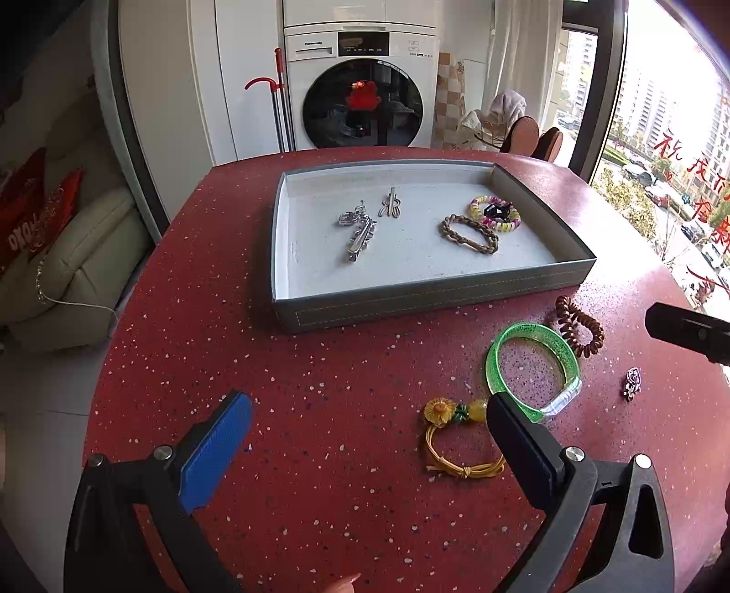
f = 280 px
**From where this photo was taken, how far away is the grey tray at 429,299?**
Roughly 0.20 metres.

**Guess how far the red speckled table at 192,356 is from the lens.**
Roughly 0.19 metres.

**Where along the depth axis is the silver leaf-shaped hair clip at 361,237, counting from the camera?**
Roughly 0.25 metres.

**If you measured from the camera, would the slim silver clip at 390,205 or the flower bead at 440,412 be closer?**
The flower bead.

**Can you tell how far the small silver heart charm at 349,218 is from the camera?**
Roughly 0.28 metres.

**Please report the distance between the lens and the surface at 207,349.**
Roughly 0.19 metres.

